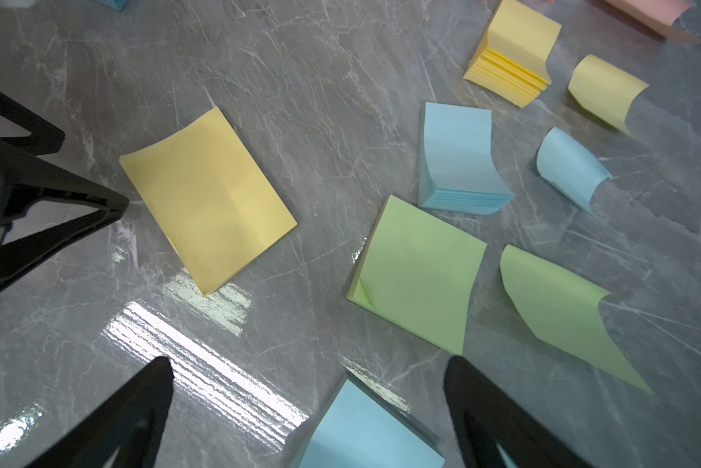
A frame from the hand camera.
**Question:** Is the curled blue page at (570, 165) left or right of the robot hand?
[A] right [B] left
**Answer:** [A]

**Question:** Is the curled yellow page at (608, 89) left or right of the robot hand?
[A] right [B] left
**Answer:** [A]

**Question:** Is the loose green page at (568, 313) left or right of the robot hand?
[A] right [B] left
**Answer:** [A]

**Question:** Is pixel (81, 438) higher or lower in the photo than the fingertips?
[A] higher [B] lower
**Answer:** [B]

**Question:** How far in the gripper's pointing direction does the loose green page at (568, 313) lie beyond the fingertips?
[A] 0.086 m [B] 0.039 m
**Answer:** [A]

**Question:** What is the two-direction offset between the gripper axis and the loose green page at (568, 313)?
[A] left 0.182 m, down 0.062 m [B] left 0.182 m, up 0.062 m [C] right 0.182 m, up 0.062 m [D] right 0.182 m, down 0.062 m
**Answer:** [D]

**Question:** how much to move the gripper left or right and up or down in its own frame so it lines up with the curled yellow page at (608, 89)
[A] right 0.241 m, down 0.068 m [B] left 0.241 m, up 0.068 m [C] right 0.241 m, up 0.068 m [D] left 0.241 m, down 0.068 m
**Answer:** [C]

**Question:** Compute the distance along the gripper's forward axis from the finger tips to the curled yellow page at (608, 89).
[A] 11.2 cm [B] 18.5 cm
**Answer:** [B]

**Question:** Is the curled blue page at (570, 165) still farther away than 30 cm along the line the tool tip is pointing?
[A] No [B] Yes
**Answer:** [A]

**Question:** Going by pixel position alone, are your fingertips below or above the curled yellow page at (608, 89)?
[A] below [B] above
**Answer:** [A]

